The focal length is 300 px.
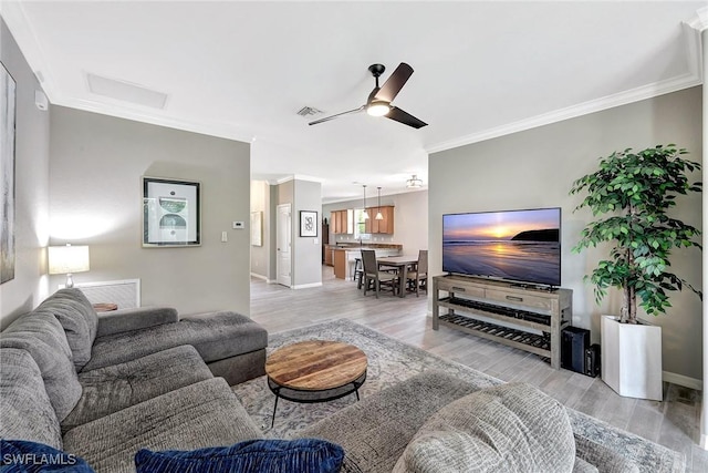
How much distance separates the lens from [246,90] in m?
2.76

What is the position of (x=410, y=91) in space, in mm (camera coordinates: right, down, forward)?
(531, -1351, 2785)

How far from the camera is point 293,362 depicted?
2.11 m

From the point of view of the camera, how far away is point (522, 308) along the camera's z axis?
360 centimetres

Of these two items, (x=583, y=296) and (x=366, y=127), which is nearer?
(x=583, y=296)

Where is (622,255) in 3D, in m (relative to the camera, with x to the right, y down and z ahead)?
(2.37, 0.17, 2.64)

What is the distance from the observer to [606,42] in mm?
2082

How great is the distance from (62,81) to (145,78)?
0.74 metres

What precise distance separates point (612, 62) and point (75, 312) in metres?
4.23

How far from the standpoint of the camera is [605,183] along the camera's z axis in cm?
253

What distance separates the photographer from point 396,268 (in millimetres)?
6359

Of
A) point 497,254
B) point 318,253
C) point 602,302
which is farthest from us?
point 318,253

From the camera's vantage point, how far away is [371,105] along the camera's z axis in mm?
2352

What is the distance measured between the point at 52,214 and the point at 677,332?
5.75 m

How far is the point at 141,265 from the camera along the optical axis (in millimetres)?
3312

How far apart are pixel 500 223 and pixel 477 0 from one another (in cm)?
240

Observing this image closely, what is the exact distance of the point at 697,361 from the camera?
8.09 feet

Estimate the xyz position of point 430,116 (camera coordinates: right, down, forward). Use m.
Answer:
(0.87, -1.35, 3.38)

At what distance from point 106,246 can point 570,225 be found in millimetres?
4894

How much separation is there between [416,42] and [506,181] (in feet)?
7.50

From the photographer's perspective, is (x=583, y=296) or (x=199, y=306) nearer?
(x=583, y=296)

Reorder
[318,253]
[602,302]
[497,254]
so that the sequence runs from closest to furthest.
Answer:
[602,302] < [497,254] < [318,253]

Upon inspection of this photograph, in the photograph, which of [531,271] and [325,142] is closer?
[531,271]
